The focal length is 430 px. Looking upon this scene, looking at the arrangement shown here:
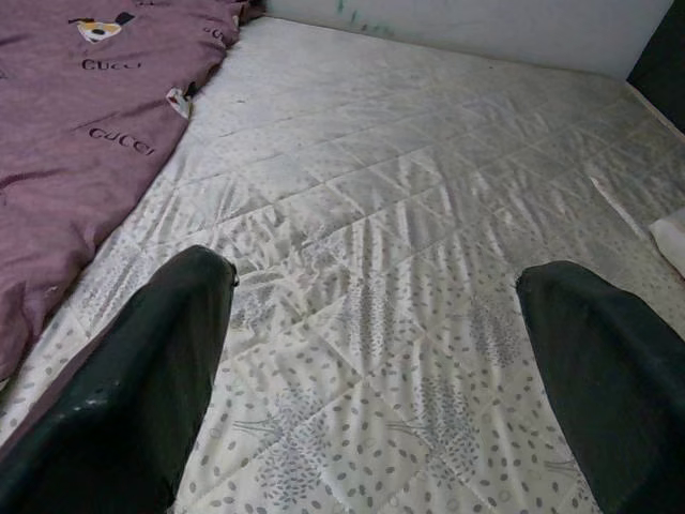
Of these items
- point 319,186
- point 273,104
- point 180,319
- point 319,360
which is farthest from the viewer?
point 273,104

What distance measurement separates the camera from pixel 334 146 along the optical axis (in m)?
0.774

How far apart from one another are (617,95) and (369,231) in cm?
95.4

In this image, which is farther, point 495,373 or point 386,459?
point 495,373

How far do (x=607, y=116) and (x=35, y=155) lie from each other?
46.29 inches

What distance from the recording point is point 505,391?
0.472 meters

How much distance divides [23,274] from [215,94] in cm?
51.9

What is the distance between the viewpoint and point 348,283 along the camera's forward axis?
1.801ft

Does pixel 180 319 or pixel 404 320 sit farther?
pixel 404 320

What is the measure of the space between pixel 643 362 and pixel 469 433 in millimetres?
411

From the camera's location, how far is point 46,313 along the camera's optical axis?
444 millimetres

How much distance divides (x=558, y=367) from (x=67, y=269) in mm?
514

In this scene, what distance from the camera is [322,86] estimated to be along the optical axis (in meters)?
0.941

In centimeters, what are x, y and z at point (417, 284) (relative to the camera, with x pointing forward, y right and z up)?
(56.6, 9.8, -4.3)

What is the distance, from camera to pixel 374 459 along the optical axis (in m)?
0.399

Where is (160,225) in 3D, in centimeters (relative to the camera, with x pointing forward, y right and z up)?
(57.1, -23.8, 3.4)

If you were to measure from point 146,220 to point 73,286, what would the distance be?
0.128 metres

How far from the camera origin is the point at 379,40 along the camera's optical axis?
1197 mm

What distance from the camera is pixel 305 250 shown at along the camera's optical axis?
1.898ft

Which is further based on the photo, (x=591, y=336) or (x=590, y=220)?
(x=590, y=220)

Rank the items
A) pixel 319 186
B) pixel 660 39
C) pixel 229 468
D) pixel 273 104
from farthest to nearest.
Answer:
pixel 660 39 > pixel 273 104 > pixel 319 186 > pixel 229 468

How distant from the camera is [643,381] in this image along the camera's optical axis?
6.3 cm

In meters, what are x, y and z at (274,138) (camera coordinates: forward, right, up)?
(0.762, -0.118, 0.196)
